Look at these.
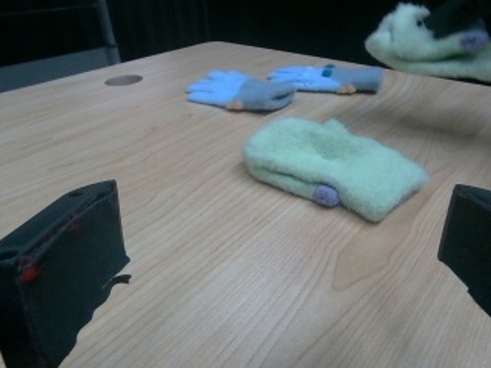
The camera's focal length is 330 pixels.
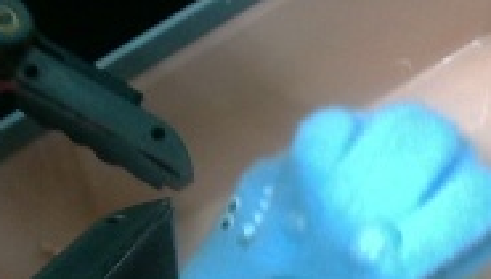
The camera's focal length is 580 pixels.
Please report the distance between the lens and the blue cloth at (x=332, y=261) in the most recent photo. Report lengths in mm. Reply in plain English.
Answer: Roughly 149 millimeters.
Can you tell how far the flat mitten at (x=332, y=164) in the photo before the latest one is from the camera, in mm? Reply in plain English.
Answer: It's about 212 millimeters away.
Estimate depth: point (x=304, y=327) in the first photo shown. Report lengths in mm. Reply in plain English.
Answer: Roughly 141 millimeters.
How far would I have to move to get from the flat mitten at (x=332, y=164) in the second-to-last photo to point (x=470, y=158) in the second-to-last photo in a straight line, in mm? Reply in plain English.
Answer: Roughly 124 millimeters.
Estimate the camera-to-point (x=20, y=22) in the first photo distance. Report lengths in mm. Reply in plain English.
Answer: 1540 millimeters or so.
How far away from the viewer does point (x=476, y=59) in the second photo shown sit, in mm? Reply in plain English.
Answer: Around 266 millimeters.
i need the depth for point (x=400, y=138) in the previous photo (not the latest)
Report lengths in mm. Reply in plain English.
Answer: Roughly 283 millimeters.
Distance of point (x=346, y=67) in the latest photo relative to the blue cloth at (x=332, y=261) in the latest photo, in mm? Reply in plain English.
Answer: It's about 129 millimeters.
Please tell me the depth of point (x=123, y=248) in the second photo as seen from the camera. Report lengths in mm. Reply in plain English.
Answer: I'd say 73 millimeters.
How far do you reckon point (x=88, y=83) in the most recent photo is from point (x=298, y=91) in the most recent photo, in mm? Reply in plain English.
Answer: It comes to 138 millimeters.
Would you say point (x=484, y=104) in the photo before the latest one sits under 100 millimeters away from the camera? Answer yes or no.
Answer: no
